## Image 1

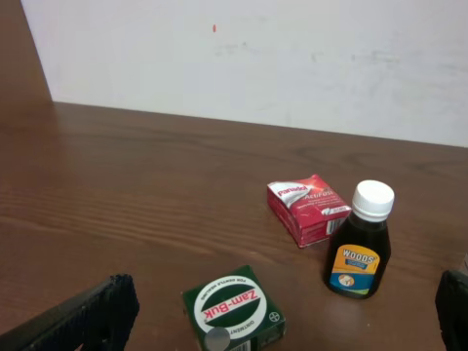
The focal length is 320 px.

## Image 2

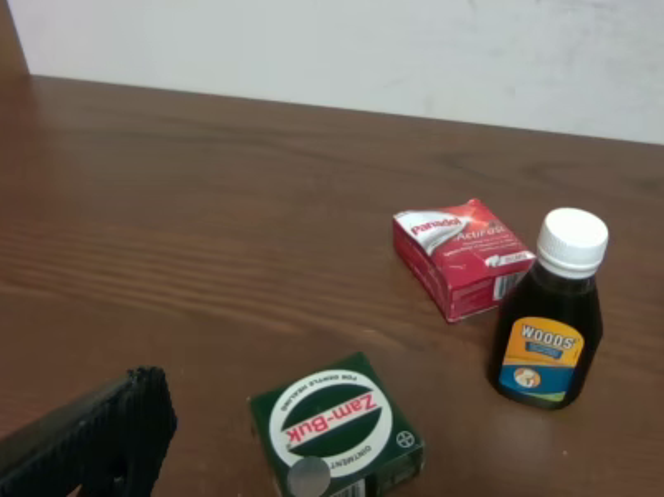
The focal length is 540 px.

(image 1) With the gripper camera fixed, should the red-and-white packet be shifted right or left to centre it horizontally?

Left.

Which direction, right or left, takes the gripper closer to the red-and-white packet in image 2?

Right.

